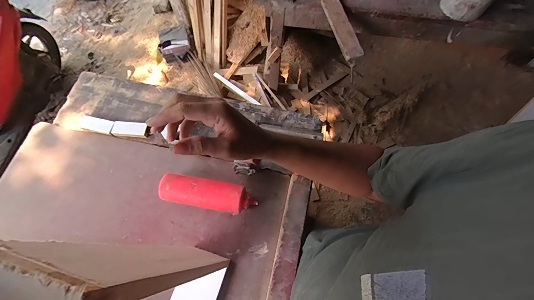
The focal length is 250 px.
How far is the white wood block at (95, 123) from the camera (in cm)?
75.2
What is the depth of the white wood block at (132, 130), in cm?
73.9
